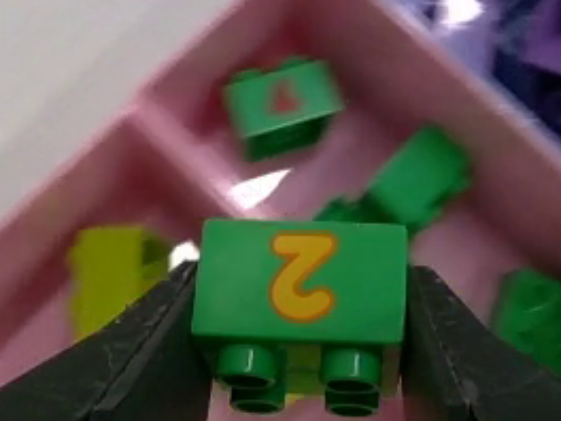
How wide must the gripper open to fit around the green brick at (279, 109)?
Approx. 1.4 inches.
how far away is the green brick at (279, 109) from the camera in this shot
Approx. 10.6 inches.
